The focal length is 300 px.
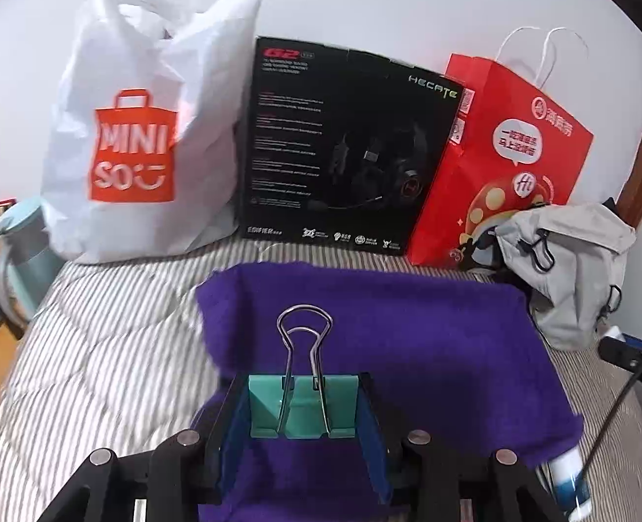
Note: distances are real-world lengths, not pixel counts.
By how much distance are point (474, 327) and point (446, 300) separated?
4.8cm

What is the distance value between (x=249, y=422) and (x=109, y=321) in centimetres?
22.4

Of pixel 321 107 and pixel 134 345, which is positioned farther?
pixel 321 107

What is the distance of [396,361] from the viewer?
255mm

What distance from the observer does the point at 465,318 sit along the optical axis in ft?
1.031

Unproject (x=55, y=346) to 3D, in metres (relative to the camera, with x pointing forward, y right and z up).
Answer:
(0.195, -0.254, -0.072)

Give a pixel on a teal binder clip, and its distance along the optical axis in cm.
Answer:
(300, 412), 10.1 cm

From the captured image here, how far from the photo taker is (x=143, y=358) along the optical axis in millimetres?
216

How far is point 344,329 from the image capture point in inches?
10.71

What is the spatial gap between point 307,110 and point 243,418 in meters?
0.269

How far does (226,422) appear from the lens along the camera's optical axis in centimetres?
7.3

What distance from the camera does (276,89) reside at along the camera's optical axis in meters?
0.251

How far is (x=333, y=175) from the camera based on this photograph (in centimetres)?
31.5

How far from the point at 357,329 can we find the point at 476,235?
0.658 ft

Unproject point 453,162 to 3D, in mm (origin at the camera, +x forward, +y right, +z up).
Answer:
(297, 145, 112)

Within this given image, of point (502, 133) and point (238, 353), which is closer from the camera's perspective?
point (238, 353)

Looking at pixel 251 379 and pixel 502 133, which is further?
pixel 502 133

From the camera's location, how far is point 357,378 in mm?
106
